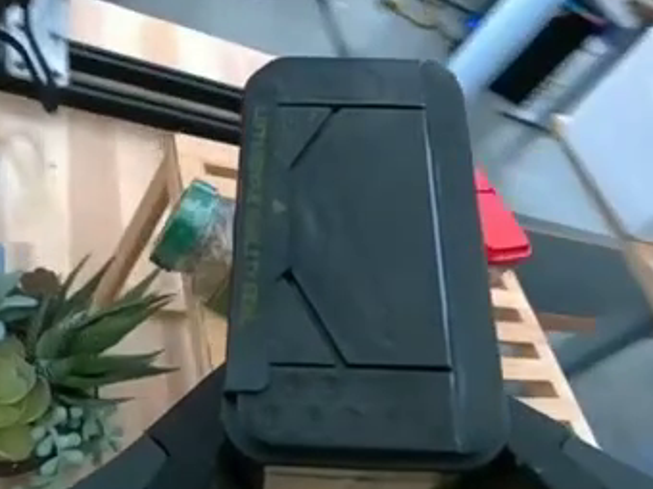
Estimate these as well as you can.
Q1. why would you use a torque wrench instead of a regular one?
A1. It lets you tighten a bolt to a set torque so you don't over- or under-tighten it.

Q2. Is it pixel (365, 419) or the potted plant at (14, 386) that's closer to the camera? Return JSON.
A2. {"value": "pixel (365, 419)"}

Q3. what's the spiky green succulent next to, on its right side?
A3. It's next to a slatted wooden rack.

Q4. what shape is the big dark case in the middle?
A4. It's a rectangle with rounded corners.

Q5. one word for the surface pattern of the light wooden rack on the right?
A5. Slatted

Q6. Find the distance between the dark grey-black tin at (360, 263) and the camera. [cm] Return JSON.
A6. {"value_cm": 7.5}

